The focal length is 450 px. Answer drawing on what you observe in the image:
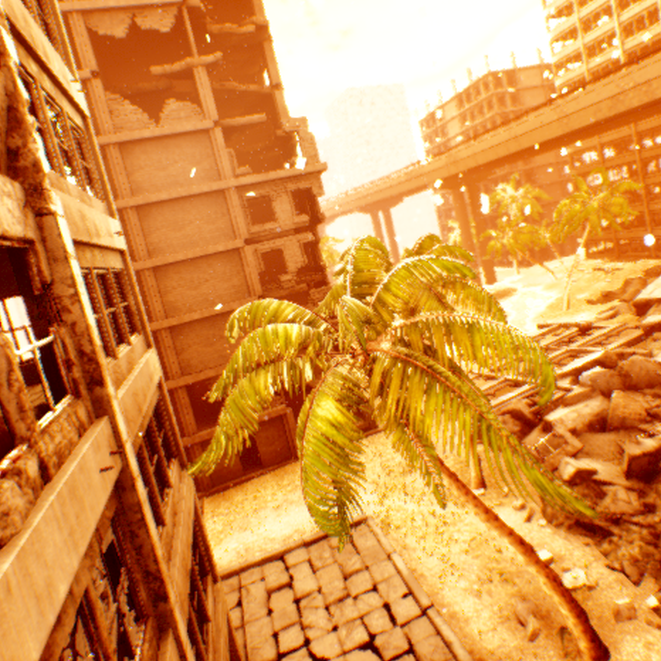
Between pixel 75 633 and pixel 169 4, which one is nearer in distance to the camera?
pixel 75 633

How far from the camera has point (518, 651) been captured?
482 inches

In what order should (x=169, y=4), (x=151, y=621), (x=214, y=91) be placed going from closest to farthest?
(x=151, y=621) → (x=169, y=4) → (x=214, y=91)

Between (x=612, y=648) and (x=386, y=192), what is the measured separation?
70.1 metres

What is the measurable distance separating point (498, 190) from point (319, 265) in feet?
157

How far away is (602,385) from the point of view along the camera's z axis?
21.6 m

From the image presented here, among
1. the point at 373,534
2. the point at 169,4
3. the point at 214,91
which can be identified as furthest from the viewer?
the point at 214,91

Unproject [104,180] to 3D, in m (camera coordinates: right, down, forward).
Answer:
(-5.03, -3.38, 9.92)

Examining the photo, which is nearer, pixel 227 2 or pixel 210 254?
pixel 210 254

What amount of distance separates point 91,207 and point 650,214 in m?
60.6

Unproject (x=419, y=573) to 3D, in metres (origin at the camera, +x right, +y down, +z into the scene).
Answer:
(2.89, 7.75, 15.56)

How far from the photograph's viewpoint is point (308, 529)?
19.3m

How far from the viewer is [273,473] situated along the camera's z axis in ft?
83.5

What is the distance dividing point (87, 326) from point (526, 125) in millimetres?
49746

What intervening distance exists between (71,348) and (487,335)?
815cm

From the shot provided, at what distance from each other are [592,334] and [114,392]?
3334cm

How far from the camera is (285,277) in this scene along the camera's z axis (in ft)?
80.9

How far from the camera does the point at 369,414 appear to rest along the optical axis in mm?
27156

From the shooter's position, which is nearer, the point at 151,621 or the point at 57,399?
the point at 57,399

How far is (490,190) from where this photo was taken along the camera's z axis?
7446 centimetres

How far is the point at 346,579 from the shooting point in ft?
52.1

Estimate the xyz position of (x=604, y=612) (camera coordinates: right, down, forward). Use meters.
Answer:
(7.04, 7.10, 12.27)

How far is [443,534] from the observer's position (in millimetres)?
17047
